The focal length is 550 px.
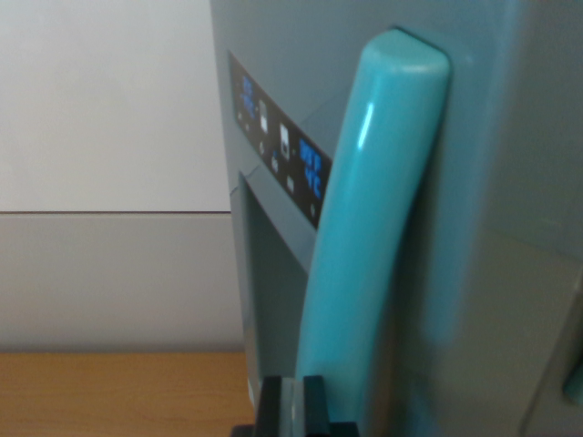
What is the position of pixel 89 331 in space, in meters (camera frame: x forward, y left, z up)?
(0.592, 0.217, -0.113)

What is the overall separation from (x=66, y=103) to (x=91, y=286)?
19.2cm

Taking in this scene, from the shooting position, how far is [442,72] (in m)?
0.108

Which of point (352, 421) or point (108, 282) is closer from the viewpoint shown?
point (352, 421)

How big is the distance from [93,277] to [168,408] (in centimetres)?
14.7

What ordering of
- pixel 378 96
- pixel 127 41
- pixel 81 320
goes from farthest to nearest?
pixel 81 320, pixel 127 41, pixel 378 96

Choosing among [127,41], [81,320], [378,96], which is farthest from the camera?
[81,320]

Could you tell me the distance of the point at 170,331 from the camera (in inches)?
23.59

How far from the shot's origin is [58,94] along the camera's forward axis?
443 millimetres

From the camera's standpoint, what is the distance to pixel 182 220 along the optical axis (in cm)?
51.9

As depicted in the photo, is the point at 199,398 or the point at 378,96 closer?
the point at 378,96

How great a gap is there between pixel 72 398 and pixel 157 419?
0.090 m

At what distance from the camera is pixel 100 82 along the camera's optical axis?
0.437 meters

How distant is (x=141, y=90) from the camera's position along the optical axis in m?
0.443

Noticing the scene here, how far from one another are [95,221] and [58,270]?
0.071 m

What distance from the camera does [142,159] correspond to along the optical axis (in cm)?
47.9

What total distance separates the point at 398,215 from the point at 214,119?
36.6cm

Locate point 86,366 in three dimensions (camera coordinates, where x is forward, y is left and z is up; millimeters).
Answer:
(580, 216, -147)

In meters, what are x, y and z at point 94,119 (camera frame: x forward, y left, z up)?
(0.455, 0.163, 0.085)

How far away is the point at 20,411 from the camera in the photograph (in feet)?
1.764

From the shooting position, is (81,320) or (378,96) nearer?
(378,96)

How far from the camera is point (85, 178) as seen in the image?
1.598 feet

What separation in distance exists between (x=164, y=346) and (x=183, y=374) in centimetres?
5.0
